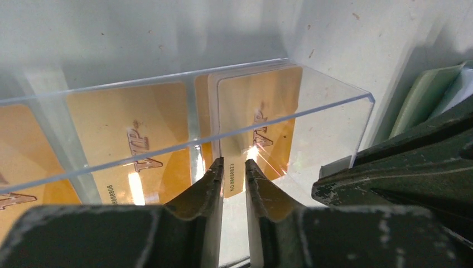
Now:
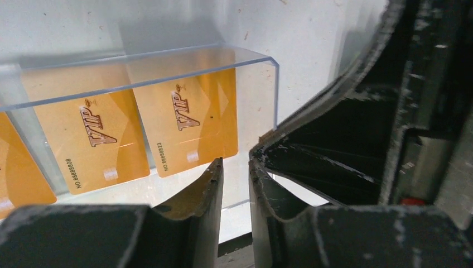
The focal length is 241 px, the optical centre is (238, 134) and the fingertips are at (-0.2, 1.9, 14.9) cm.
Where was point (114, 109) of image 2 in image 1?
[164, 131]
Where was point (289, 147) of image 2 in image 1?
[370, 191]
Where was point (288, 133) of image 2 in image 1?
[373, 178]
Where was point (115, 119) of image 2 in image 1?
[163, 142]
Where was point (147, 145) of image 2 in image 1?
[193, 168]
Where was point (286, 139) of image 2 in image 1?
[367, 182]
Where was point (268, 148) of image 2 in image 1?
[341, 186]
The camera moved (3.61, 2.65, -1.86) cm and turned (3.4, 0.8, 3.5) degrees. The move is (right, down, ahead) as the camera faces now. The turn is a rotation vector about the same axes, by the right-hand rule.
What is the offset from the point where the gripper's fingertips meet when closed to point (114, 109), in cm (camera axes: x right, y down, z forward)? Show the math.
Same point in image 1: (164, 131)
Lens distortion: small
Without the rotation = (164, 131) rotated by (-3.4, -0.8, -3.5) degrees = (161, 150)
Disparity in x = 161 - 114 = 47 px
Pixels from centre = 161 - 238 = -77 px
Depth = (focal length * move right - pixels from centre * move ahead) / disparity = (241 * 3.61 - (-77) * (-1.86)) / 47 = (870.01 - 143.22) / 47 = 726.79 / 47 = 15.5 cm
Right of the camera = (x - centre x) * depth / focal length = (114 - 238) * 15.5 / 241 = -8.0 cm
Down from the camera = (y - centre y) * depth / focal length = (109 - 134) * 15.5 / 241 = -1.6 cm
Offset = (right, down, depth) - fingertips = (-8.0, -1.6, 15.5) - (-0.2, 1.9, 14.9) = (-7.8, -3.5, 0.6) cm
Would closing now pinch that exact spot? no
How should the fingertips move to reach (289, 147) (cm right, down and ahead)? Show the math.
Same point in image 1: (370, 191)
Lens distortion: small
Without the rotation = (370, 191) rotated by (-3.4, -0.8, -3.5) degrees = (371, 198)
Disparity in x = 371 - 289 = 82 px
Pixels from centre = 371 - 238 = 133 px
Depth = (focal length * move right - pixels from centre * move ahead) / disparity = (241 * 3.61 - 133 * (-1.86)) / 82 = (870.01 - (-247.38)) / 82 = 1117.39 / 82 = 13.6 cm
Right of the camera = (x - centre x) * depth / focal length = (289 - 238) * 13.6 / 241 = 2.9 cm
Down from the camera = (y - centre y) * depth / focal length = (147 - 134) * 13.6 / 241 = 0.7 cm
Offset = (right, down, depth) - fingertips = (2.9, 0.7, 13.6) - (-0.2, 1.9, 14.9) = (3.1, -1.2, -1.3) cm
Would closing now pinch that exact spot? maybe
